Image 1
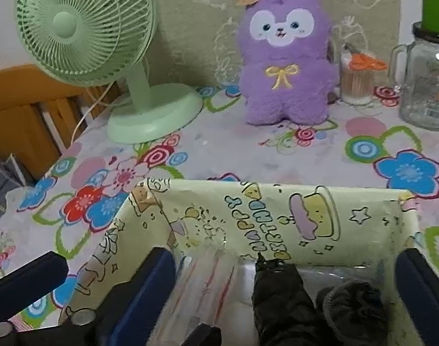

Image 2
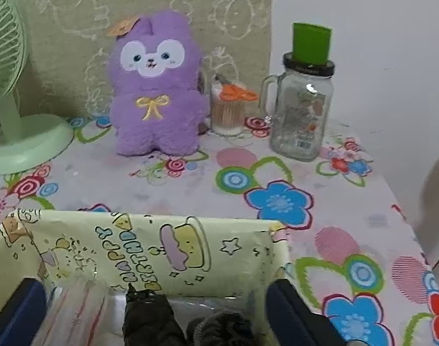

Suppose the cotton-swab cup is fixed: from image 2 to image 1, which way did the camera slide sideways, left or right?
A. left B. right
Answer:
A
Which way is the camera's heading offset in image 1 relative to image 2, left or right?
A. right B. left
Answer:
B
